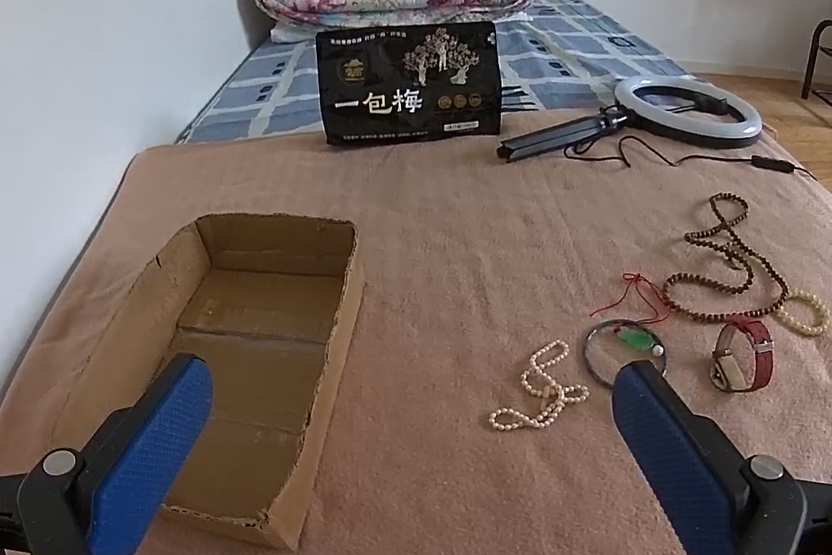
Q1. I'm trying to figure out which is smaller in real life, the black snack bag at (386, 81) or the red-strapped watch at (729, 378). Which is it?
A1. red-strapped watch

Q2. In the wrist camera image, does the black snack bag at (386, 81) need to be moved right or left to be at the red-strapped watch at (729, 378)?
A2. right

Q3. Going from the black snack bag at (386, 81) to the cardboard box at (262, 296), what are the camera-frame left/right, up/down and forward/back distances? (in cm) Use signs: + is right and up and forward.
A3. (-10.1, -24.5, -19.3)

